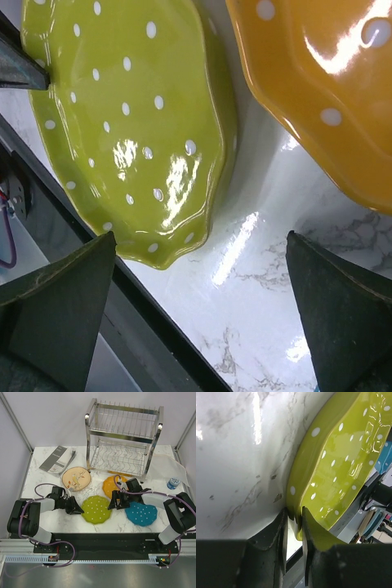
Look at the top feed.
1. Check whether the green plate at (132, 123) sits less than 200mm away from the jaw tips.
yes
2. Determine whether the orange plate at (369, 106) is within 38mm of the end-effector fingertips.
no
